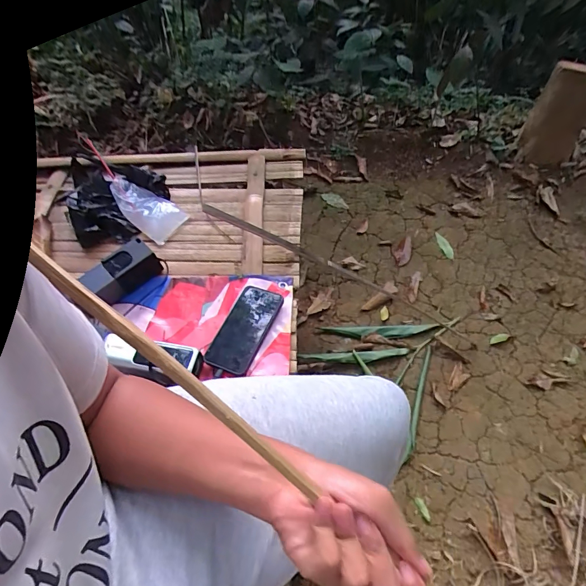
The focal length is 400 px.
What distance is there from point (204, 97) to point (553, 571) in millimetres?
2076

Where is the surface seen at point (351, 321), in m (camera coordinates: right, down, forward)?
(0.180, 0.088, 1.230)

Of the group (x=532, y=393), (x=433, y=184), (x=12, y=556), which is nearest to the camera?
(x=12, y=556)

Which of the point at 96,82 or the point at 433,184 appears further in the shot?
the point at 96,82

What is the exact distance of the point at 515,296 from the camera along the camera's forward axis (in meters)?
1.25

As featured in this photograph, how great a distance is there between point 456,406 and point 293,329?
24.55 inches

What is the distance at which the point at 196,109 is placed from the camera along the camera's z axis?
1.82m

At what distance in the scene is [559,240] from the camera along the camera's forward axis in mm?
1372

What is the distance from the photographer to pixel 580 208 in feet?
4.67

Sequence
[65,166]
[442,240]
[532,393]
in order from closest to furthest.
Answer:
1. [65,166]
2. [532,393]
3. [442,240]

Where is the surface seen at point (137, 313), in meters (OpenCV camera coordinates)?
(-0.282, 0.037, 0.731)

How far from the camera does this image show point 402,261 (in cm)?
133.7

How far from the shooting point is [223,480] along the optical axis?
35.4 centimetres

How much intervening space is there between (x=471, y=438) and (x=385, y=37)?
6.229 feet

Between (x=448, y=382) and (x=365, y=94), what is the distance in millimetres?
1603

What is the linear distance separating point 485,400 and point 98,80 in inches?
83.00

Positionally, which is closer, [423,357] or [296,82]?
[423,357]

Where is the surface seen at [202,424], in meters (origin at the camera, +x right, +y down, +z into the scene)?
(-0.089, 0.128, 0.392)

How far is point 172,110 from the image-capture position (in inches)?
75.77

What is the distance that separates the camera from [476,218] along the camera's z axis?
144.7 centimetres

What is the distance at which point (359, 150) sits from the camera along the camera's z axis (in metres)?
1.69

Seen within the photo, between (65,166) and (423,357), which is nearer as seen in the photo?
(65,166)

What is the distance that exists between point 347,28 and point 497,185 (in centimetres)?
142.7
